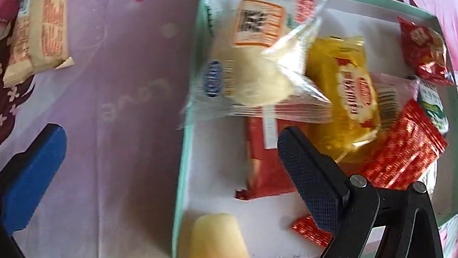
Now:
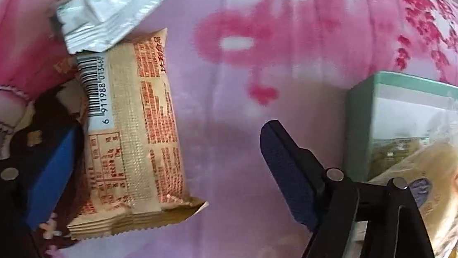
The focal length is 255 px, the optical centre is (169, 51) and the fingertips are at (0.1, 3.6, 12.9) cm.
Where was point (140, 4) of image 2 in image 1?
out of view
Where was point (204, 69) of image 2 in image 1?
out of view
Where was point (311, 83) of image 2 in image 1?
out of view
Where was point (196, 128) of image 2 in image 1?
[98, 17]
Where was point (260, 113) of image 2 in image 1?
[136, 6]
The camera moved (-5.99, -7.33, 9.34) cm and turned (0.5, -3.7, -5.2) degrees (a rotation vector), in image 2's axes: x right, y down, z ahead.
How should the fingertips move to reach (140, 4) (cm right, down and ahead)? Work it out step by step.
Match in image 1: out of view, so can't triangulate
Depth by eye ≈ 12.3 cm
Right of the camera = (x - centre x) * depth / focal length = (140 - 169) * 12.3 / 255 = -1.4 cm
Down from the camera = (y - centre y) * depth / focal length = (4 - 51) * 12.3 / 255 = -2.3 cm
From the fingertips = (right, down, depth) - fingertips = (-1.4, -2.3, 12.3) - (0.1, 3.6, 12.9) = (-1.5, -5.9, -0.6) cm
Is that point where the fingertips would close? no
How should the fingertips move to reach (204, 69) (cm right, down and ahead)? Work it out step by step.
Match in image 1: out of view, so can't triangulate
Depth by eye ≈ 14.2 cm
Right of the camera = (x - centre x) * depth / focal length = (204 - 169) * 14.2 / 255 = 1.9 cm
Down from the camera = (y - centre y) * depth / focal length = (69 - 51) * 14.2 / 255 = 1.0 cm
From the fingertips = (right, down, depth) - fingertips = (1.9, 1.0, 14.2) - (0.1, 3.6, 12.9) = (1.8, -2.6, 1.3) cm
Is that point where the fingertips would close? no
